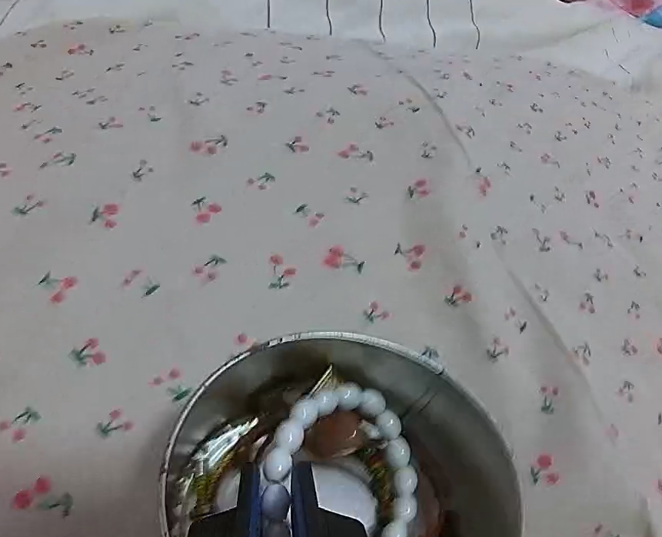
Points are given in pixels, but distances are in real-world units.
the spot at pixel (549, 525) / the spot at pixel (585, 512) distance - 17 millimetres
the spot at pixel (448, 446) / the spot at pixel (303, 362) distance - 53 millimetres
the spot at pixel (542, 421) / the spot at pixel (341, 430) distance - 97 millimetres
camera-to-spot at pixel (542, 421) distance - 179 millimetres
